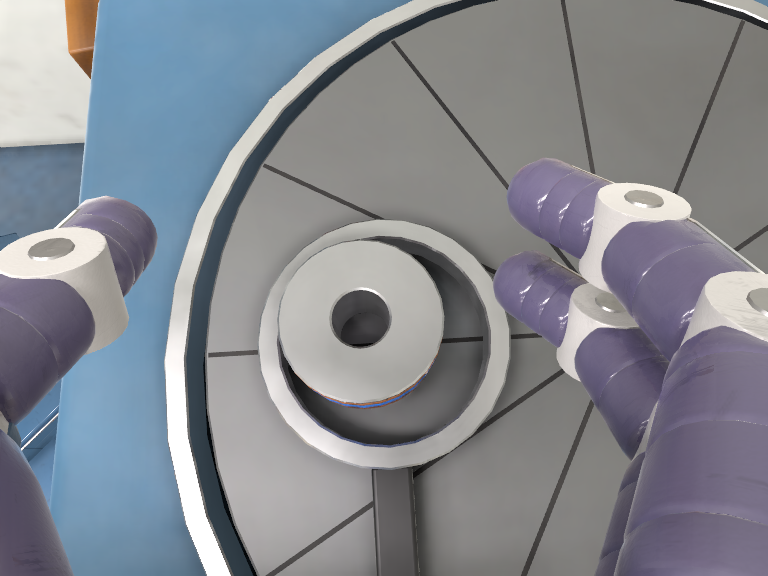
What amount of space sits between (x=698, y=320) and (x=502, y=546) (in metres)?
0.18

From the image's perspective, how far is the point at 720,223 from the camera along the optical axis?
0.26 meters

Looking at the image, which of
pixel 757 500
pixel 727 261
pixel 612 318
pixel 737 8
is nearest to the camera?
pixel 757 500

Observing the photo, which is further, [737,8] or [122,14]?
[122,14]

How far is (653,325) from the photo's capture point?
0.09m

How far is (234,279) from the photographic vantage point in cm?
25.4

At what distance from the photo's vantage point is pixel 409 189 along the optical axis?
0.27 meters

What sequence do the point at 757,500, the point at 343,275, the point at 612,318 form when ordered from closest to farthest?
the point at 757,500 < the point at 612,318 < the point at 343,275

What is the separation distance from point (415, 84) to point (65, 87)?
1229 mm

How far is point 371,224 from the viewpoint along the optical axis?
239mm

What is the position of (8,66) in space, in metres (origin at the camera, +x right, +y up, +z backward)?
(-0.777, 0.458, -1.144)

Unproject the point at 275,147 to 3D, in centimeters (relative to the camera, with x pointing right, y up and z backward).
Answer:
(-5.3, 6.9, -27.2)

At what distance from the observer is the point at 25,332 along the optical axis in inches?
3.39

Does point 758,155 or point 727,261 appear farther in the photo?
point 758,155

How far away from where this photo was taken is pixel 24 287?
0.09 m

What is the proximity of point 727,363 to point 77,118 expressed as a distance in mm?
1546

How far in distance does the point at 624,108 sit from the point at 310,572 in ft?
0.84

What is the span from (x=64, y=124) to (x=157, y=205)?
4.249 feet

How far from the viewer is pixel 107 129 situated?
0.31 metres

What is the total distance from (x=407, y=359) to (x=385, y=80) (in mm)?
153

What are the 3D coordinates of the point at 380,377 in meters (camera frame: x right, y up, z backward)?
(-0.001, -0.033, -0.202)

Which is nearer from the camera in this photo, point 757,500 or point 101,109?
point 757,500

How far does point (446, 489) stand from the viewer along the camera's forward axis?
9.00 inches
